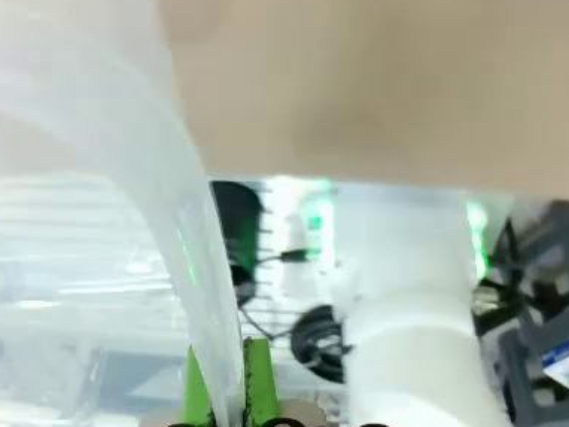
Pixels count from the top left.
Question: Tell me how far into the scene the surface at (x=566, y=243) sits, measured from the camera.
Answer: 151.4 cm

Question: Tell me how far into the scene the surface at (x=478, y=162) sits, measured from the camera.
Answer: 32.1 cm

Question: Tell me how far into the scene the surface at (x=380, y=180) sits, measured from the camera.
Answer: 33.4 cm

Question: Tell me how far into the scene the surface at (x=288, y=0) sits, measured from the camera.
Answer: 25.2 cm

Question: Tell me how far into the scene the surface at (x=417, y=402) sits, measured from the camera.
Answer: 34.8 cm

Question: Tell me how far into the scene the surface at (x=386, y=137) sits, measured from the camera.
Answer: 31.2 cm

